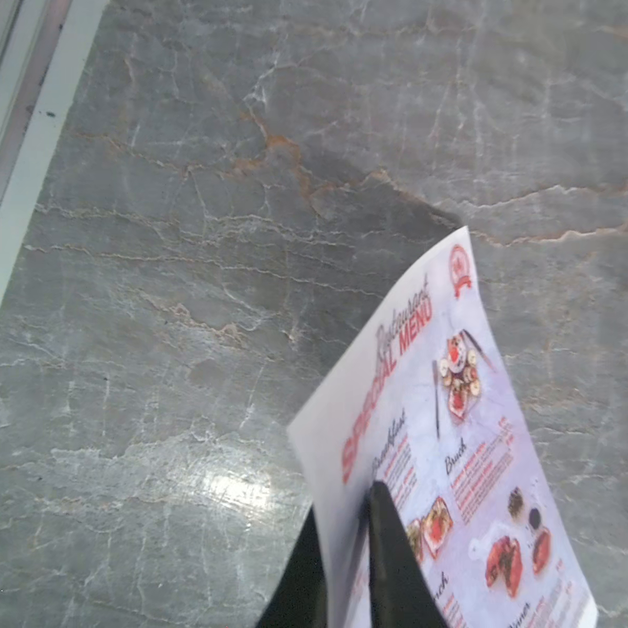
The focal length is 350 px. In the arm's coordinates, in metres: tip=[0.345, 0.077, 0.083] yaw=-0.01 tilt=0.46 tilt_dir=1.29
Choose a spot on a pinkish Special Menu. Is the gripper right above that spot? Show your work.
Pinkish Special Menu: at (410, 417)
Spot straight below the gripper: (350, 503)
Offset right in the picture ≈ 0.027 m
Offset up in the picture ≈ 0.011 m
Picture right, in the arm's axes = (cos(yaw), sin(yaw)) = (cos(-0.01), sin(-0.01)) = (1.000, -0.010)
Picture up, in the arm's axes = (-sin(yaw), cos(yaw)) = (0.010, 1.000)
Move = offset right × picture right + offset up × picture up = 0.027 × (1.000, -0.010) + 0.011 × (0.010, 1.000) = (0.027, 0.011) m
Goal = tip + move = (0.345, 0.077) + (0.027, 0.011) = (0.372, 0.088) m
Distance to move = √(0.027² + 0.011²) = 0.029 m
Lined up (within 0.02 m)? 0.029 ≥ 0.02, so no
